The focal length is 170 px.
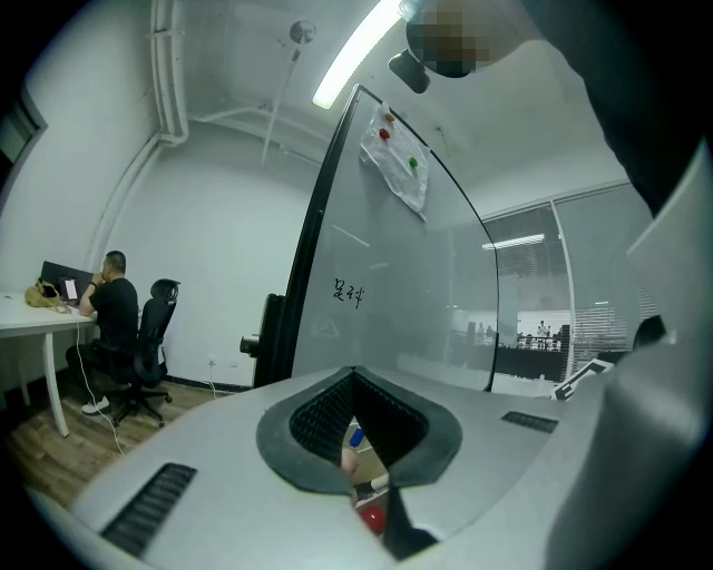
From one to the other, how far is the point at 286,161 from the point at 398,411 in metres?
3.026

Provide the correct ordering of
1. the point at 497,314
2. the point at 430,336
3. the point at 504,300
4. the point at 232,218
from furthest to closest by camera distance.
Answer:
the point at 232,218 → the point at 504,300 → the point at 497,314 → the point at 430,336

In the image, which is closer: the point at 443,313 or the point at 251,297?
the point at 443,313

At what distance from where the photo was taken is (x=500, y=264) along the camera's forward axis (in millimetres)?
1604

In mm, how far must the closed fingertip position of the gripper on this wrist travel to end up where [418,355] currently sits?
245

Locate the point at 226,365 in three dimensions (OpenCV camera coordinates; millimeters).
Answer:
(-1437, 910, 1506)

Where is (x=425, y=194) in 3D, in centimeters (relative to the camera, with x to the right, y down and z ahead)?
(17.1, -22.2, 36.4)

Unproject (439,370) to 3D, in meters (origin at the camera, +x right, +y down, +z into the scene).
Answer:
(0.208, 0.210, 0.361)

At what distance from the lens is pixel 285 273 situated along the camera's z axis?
80.05 inches

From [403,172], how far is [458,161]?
9.274 ft

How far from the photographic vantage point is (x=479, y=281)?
1.993 feet

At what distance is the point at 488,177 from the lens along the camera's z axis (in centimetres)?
169.4

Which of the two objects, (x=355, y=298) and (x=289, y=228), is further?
(x=289, y=228)

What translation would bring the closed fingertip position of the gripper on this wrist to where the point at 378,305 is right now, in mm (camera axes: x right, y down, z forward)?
(27, -22, 139)

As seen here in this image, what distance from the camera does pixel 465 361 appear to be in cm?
47.5

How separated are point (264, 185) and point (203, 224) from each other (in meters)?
0.953

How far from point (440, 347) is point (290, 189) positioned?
8.543 feet

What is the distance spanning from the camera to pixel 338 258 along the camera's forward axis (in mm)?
213

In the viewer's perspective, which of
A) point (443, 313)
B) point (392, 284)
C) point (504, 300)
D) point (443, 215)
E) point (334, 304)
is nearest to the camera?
point (334, 304)

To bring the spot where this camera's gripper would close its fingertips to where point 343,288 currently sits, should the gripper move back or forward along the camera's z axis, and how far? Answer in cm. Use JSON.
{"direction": "forward", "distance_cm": 10.6}

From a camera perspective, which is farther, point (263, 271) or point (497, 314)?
point (263, 271)

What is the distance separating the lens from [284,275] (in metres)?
2.026

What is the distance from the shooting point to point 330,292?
204 mm

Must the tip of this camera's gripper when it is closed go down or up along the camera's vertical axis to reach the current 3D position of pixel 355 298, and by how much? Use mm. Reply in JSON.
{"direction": "up", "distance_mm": 34}

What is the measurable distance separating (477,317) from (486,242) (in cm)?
48.1

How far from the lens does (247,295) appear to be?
1.746 m

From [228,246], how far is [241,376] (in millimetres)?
1519
